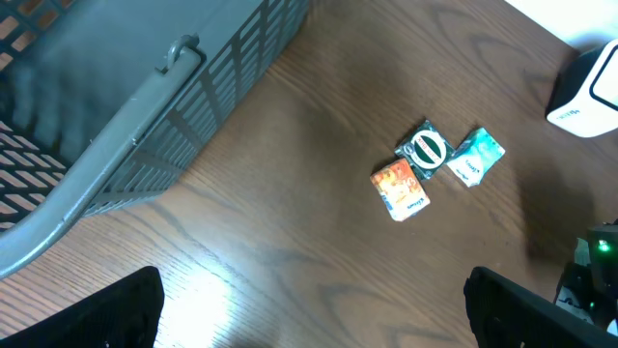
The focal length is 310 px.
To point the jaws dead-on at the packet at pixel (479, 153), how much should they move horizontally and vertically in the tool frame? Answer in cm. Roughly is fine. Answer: right: 24cm, down: 10cm
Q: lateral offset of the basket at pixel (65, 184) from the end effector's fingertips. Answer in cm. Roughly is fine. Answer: left: 13cm
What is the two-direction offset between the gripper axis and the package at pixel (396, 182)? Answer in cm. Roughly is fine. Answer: right: 12cm, down: 13cm
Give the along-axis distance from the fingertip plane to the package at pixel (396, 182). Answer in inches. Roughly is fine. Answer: ~12in
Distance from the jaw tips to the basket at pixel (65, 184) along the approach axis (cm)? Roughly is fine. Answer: ~7cm
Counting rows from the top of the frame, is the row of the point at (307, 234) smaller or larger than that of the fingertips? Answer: smaller
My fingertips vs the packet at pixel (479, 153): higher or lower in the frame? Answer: lower
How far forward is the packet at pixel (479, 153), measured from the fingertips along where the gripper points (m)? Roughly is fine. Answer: ~0.35m
